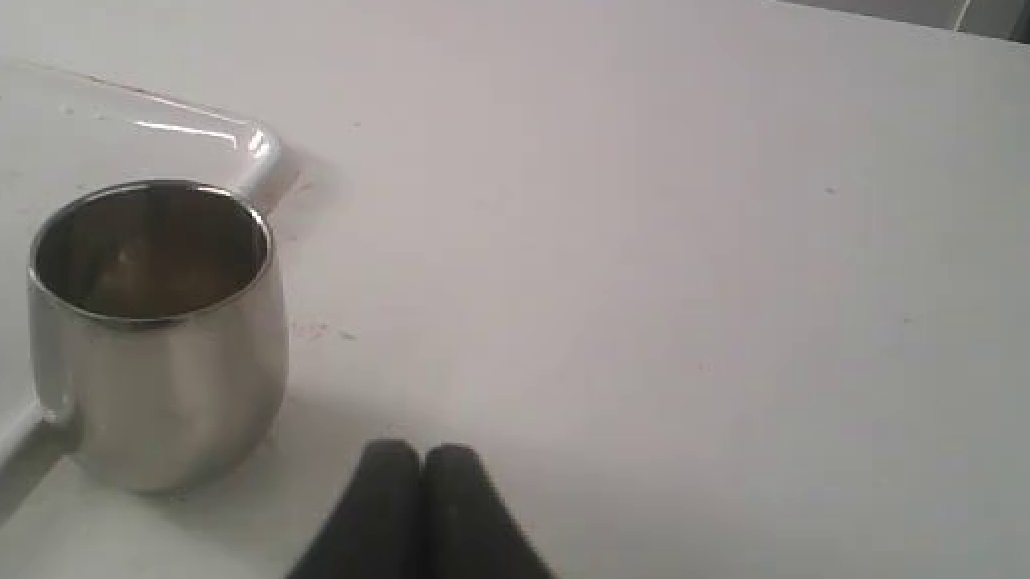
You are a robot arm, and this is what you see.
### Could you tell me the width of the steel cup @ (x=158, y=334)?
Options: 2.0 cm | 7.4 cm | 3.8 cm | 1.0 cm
7.4 cm

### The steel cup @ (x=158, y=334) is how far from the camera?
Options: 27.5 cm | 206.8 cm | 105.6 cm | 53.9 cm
27.5 cm

